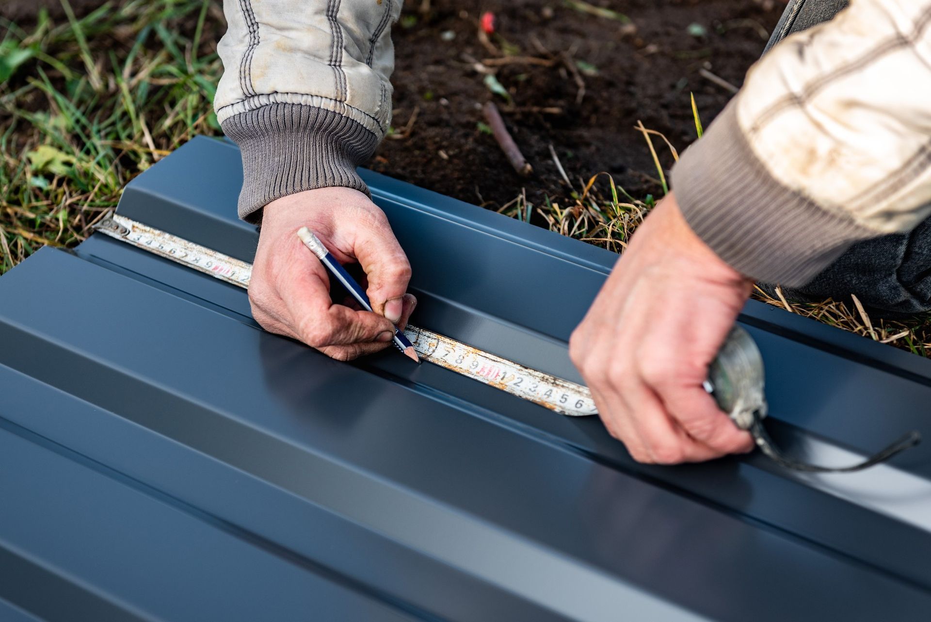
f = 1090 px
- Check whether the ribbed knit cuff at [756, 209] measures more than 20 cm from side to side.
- No
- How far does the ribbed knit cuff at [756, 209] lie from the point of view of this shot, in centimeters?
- 56.6 cm
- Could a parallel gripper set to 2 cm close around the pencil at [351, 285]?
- Yes
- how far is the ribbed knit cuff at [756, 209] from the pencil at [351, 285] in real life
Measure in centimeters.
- 26.4 cm
